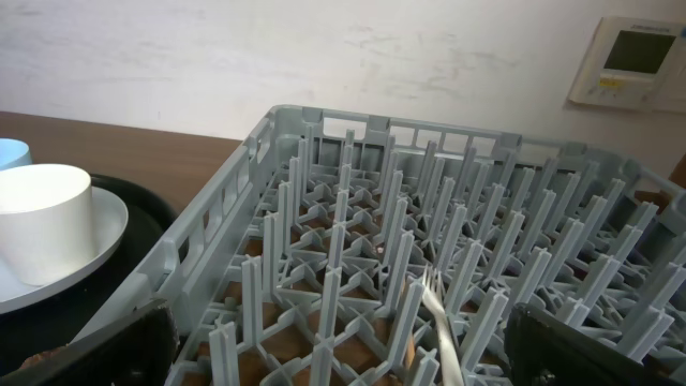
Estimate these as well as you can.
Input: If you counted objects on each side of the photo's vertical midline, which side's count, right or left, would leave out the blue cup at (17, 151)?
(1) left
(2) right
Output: (2)
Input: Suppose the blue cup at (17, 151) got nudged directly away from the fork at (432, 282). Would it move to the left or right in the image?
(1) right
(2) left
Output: (2)
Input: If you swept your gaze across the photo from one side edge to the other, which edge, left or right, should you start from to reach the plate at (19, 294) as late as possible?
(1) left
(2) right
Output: (2)
